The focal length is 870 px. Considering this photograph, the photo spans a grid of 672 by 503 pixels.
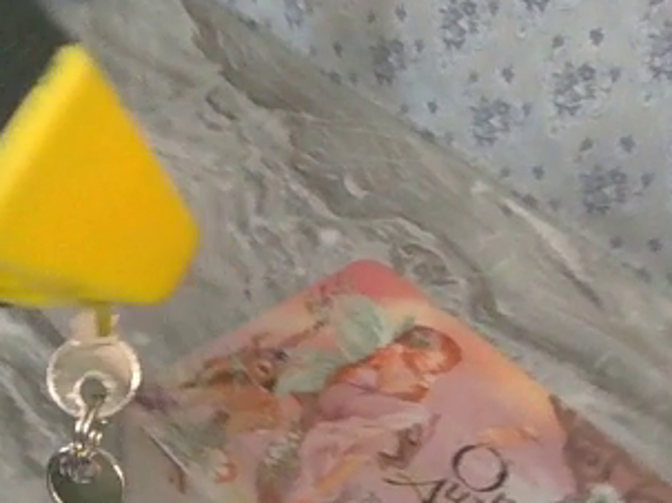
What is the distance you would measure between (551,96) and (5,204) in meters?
0.596

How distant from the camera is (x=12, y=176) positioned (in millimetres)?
107

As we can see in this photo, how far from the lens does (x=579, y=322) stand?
0.626 metres

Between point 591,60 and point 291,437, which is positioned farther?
point 591,60

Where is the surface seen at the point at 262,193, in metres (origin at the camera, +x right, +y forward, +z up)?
(-0.055, 0.663, 0.043)

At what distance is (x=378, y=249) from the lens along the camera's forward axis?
0.643m

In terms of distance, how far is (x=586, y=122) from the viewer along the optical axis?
645mm

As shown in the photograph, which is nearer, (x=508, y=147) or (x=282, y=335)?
(x=282, y=335)

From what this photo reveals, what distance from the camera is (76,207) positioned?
0.387 feet

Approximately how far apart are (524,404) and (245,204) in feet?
0.955

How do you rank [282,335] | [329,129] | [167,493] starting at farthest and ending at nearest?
[329,129] > [282,335] > [167,493]

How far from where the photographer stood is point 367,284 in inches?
18.94

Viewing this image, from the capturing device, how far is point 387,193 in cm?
69.6

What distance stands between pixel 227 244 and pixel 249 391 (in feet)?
0.715

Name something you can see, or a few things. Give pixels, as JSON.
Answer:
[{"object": "key", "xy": [89, 490]}]

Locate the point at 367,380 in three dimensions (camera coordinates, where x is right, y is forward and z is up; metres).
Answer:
(0.015, 0.426, -0.064)

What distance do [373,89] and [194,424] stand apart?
453 millimetres

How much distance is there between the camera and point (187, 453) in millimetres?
374
